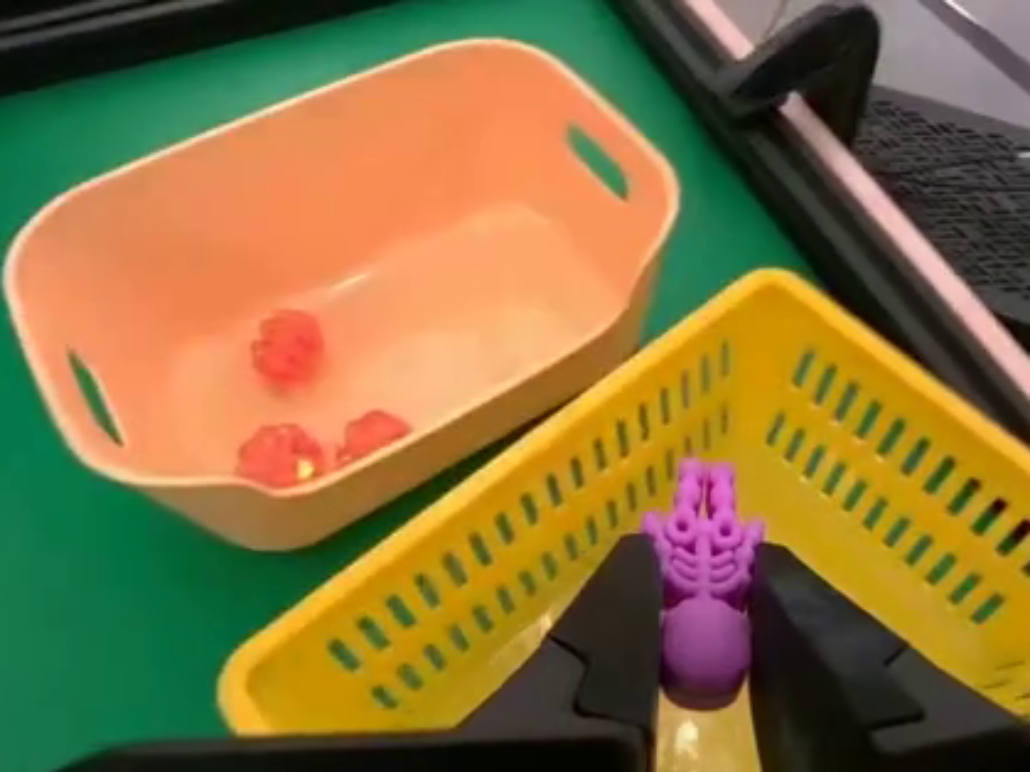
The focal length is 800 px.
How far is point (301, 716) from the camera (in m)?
0.156
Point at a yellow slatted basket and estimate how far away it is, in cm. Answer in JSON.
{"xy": [940, 527], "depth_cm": 19.7}
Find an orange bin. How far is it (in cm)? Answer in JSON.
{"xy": [338, 234], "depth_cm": 25.4}
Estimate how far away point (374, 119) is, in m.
0.237
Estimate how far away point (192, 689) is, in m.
0.200
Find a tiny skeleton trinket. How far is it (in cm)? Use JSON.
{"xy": [699, 571], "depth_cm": 10.0}
